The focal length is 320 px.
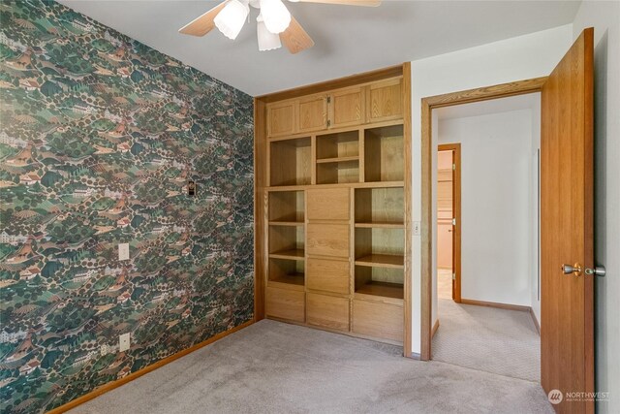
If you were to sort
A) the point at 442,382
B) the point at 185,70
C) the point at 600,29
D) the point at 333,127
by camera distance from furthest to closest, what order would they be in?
the point at 333,127 > the point at 185,70 > the point at 442,382 > the point at 600,29

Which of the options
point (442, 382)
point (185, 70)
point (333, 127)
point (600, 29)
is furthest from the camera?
point (333, 127)

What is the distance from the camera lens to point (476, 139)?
4102 mm

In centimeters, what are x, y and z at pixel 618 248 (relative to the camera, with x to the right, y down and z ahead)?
(132, 18, 135)

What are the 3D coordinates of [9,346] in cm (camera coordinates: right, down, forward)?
(-163, 76, 172)

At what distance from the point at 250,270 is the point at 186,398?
1.51 m

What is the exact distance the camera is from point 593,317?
1.45 meters

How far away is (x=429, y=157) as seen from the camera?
2609 millimetres

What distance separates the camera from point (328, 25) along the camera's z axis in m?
2.14

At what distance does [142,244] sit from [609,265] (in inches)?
110

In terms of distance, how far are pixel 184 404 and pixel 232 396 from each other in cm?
30

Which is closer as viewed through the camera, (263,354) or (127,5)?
(127,5)

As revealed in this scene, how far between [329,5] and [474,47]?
4.10 feet

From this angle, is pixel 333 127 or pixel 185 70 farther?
pixel 333 127

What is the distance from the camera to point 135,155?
2342 millimetres

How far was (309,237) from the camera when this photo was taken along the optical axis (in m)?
3.34

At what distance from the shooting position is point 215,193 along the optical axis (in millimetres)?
3027

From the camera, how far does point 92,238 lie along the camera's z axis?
2.09 m

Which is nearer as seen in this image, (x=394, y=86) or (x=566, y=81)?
(x=566, y=81)

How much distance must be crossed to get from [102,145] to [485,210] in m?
4.16

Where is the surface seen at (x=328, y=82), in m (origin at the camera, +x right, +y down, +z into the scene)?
(0.19, -1.22, 3.10)

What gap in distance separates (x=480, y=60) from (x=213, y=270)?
2.86m

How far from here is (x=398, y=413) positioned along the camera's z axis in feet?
6.34
